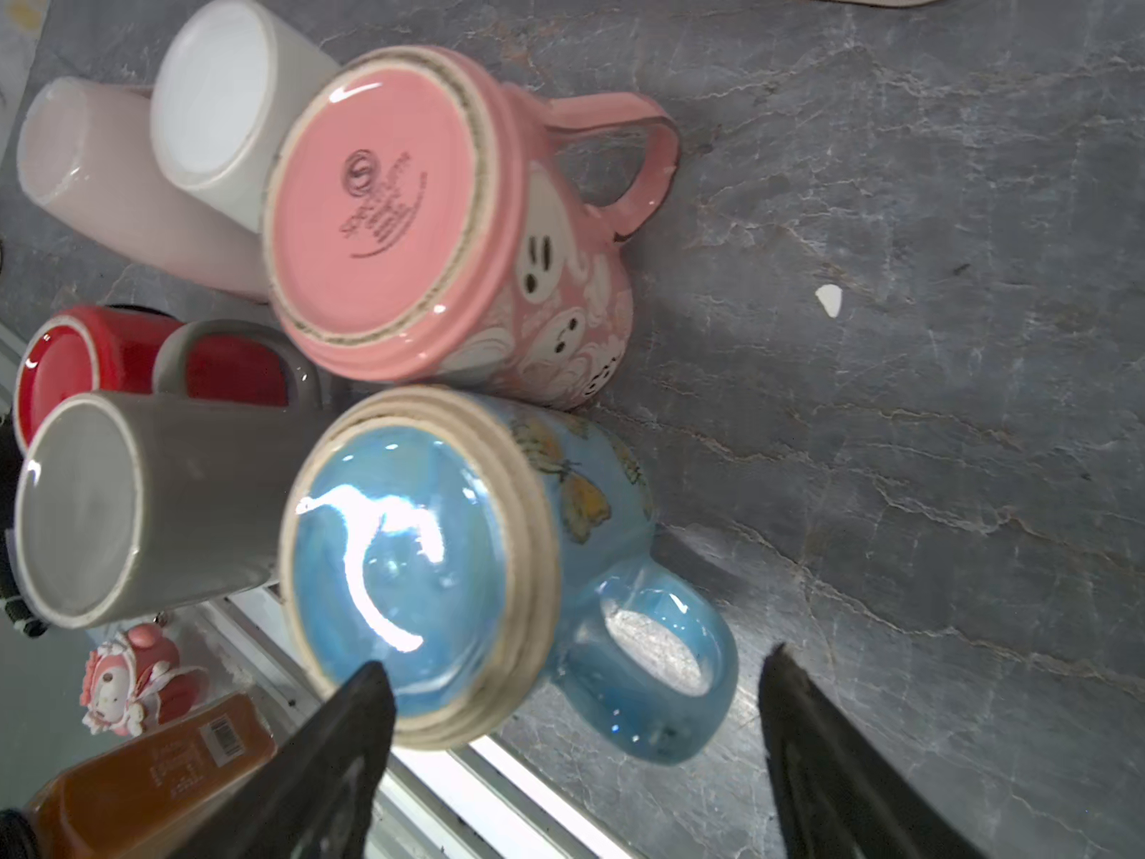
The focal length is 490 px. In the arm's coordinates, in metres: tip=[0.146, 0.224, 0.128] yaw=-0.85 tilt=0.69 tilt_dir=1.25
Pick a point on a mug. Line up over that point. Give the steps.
Mug: pixel (465, 565)
Where the gripper would land: (665, 585)
Offset right in the image ≈ -0.027 m
Offset up in the image ≈ 0.020 m
Image right, in the arm's axes = (cos(yaw), sin(yaw)) = (cos(-0.85), sin(-0.85)) = (0.660, -0.751)
Image up, in the arm's axes = (-sin(yaw), cos(yaw)) = (0.751, 0.660)
Move = offset right × image right + offset up × image up = -0.027 × (0.660, -0.751) + 0.020 × (0.751, 0.660) = (-0.003, 0.033) m
New position = tip + move = (0.146, 0.224) + (-0.003, 0.033) = (0.143, 0.257) m
Length of the move = √((-0.003)² + 0.033²) = 0.033 m
Lined up before moving (within 0.02 m)? 0.033 ≥ 0.02, so no
